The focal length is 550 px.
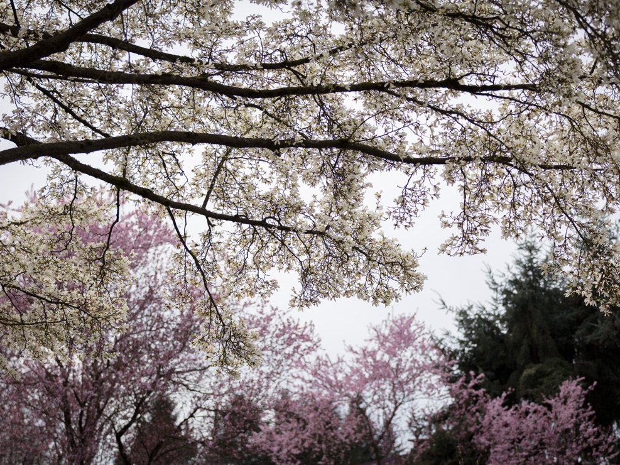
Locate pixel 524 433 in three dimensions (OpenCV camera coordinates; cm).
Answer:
(634, 596, 1622)

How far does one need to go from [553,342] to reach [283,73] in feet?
58.3

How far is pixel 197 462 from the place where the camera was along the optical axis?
1489 cm

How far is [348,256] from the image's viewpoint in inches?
281

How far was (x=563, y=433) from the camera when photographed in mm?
16449

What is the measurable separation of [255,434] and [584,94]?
57.2 feet

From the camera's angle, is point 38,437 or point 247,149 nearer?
point 247,149

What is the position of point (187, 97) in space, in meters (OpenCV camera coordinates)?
(-1.59, -1.75, 7.09)

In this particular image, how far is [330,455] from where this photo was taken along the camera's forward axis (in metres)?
20.7

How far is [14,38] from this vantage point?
608cm

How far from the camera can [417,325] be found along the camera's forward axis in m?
18.8

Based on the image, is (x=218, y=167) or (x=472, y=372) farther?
(x=472, y=372)

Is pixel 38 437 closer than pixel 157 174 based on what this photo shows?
No

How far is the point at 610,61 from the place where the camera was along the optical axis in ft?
12.9

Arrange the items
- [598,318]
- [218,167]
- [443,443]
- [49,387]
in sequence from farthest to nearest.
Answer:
[598,318] → [443,443] → [49,387] → [218,167]

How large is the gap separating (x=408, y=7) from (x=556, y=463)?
15.5 m

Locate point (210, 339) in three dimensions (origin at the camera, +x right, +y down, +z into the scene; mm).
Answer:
(-1440, 1534, 7860)

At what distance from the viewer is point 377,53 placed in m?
5.70

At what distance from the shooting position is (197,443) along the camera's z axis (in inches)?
545

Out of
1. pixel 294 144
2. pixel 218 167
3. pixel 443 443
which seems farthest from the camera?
pixel 443 443

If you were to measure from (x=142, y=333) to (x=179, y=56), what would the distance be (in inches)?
344

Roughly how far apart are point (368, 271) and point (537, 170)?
2.39 metres

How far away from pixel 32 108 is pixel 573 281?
276 inches
